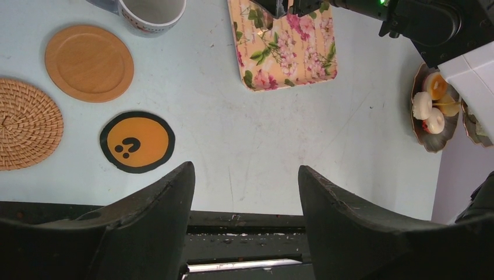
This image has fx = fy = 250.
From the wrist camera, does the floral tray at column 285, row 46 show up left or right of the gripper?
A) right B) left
A
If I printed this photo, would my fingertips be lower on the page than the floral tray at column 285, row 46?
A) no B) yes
B
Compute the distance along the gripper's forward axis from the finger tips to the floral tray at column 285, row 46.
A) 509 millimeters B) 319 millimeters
B
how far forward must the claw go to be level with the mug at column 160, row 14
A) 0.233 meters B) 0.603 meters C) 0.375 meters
A
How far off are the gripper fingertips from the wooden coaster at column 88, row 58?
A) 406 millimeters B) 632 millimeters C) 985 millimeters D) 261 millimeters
D
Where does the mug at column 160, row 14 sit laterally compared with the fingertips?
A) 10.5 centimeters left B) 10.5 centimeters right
A
